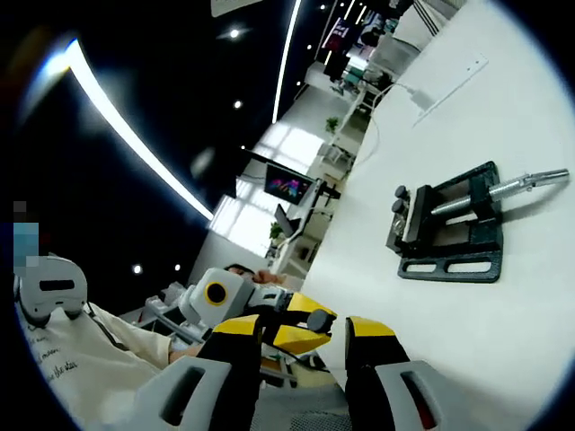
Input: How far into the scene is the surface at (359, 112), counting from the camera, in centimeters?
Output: 342.6 centimeters
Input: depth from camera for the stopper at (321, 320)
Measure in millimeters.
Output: 126 millimeters
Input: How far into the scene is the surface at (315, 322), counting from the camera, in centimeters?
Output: 12.8 centimeters
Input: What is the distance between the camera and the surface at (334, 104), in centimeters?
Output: 431.4 centimeters
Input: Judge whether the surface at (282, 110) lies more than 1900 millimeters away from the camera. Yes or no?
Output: yes
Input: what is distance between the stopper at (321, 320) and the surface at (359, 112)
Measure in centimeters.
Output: 438.6 centimeters
